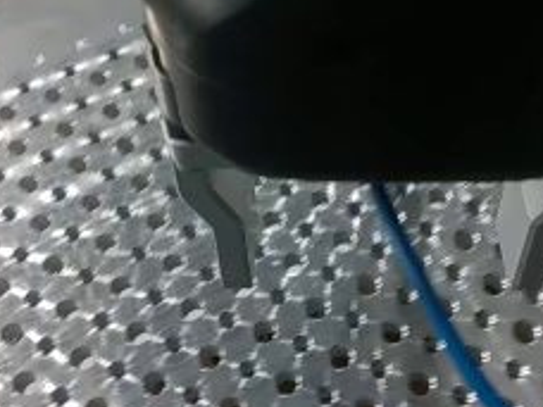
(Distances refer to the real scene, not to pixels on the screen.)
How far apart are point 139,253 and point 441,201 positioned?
11.6 cm

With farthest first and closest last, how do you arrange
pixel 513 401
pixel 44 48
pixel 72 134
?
1. pixel 44 48
2. pixel 72 134
3. pixel 513 401

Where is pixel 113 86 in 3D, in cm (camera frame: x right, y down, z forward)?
(-6.8, -5.0, 32.0)

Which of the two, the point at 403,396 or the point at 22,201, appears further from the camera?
the point at 22,201

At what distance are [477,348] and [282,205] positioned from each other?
9.0 centimetres

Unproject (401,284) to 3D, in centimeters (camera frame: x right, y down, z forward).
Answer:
(4.6, 2.9, 25.4)

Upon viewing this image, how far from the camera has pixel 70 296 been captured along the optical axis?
0.270m

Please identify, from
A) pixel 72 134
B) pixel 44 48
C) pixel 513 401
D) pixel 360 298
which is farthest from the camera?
pixel 44 48

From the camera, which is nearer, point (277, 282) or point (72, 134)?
point (277, 282)

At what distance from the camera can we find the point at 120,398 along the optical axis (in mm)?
247

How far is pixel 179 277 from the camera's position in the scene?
0.268 m

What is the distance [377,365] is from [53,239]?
0.133 meters

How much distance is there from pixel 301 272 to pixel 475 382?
0.072 meters

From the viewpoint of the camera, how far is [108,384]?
0.821ft

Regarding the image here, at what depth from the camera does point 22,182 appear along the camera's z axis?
300mm

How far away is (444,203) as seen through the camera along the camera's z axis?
26.9cm

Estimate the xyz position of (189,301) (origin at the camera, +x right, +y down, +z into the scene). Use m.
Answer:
(-0.030, 0.035, 0.263)

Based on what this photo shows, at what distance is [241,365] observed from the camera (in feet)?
0.812

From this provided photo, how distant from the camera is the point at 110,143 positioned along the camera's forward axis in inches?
11.99

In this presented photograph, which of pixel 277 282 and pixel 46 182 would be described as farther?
pixel 46 182

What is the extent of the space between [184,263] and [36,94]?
0.361 feet

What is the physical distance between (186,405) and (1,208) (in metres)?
0.114

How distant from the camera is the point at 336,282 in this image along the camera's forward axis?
10.18 inches
